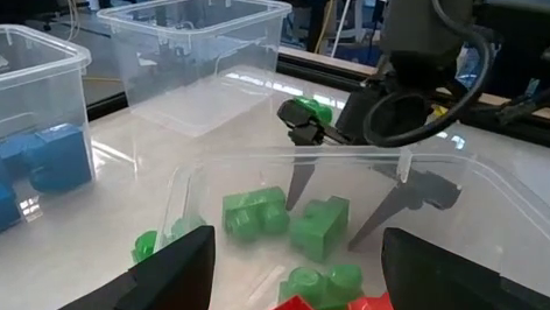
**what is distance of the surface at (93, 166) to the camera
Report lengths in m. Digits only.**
0.445

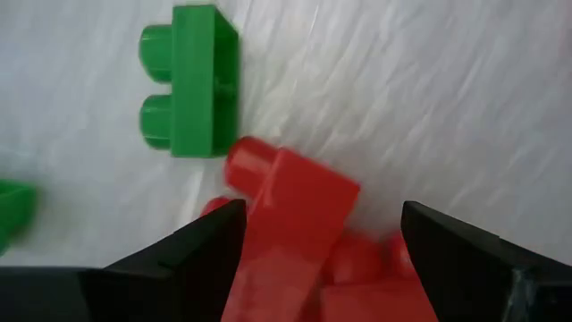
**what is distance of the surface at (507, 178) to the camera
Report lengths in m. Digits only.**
0.150

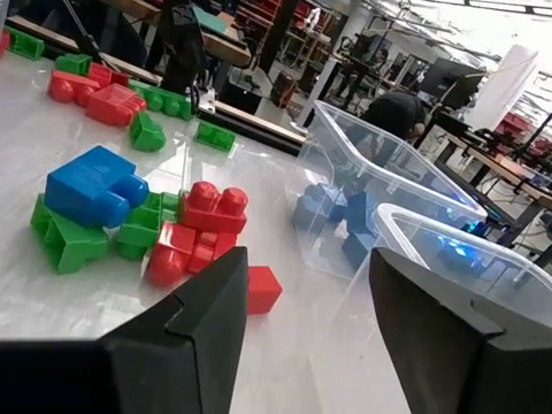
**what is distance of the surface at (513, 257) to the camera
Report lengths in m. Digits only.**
0.317

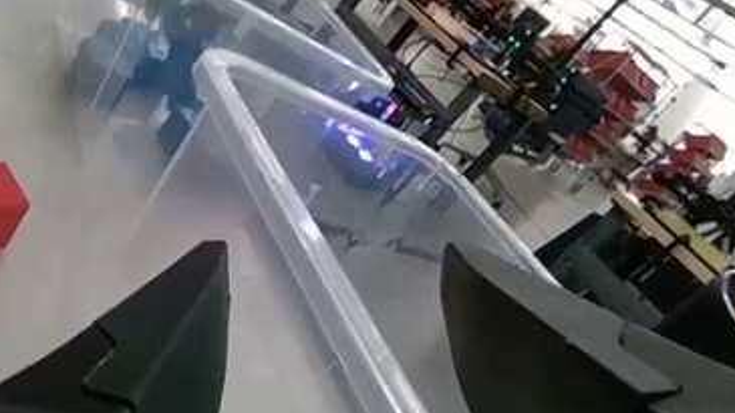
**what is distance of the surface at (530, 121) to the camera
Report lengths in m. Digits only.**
3.615

